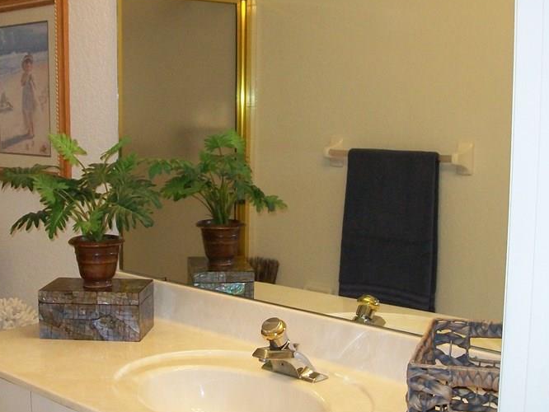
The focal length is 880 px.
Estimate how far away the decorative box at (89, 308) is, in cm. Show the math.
Edge pixels: (37, 308), (154, 308)
True span ~ 29.6 cm
Apparent span = 154 - 37 = 117 px
Depth = focal length * true span / apparent span = 880 * 29.6 / 117 = 222.6 cm
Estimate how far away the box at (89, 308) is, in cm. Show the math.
Edge pixels: (37, 308), (154, 308)
True span ~ 29.6 cm
Apparent span = 154 - 37 = 117 px
Depth = focal length * true span / apparent span = 880 * 29.6 / 117 = 222.6 cm
